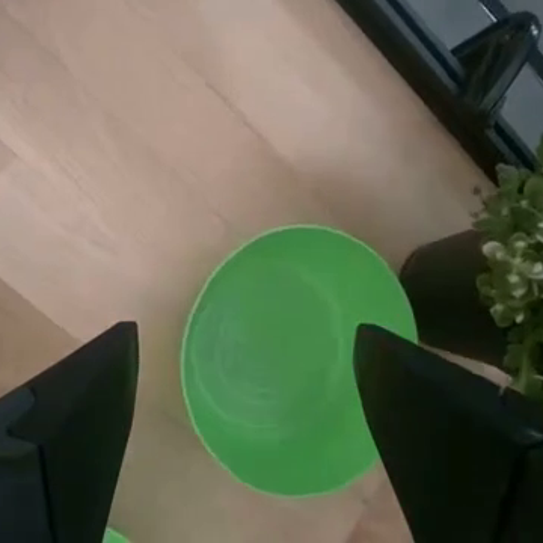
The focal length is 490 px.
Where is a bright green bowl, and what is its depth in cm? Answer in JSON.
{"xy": [305, 284], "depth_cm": 27.3}
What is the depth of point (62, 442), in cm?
6.4
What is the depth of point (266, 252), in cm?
26.1
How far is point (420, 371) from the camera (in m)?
0.085
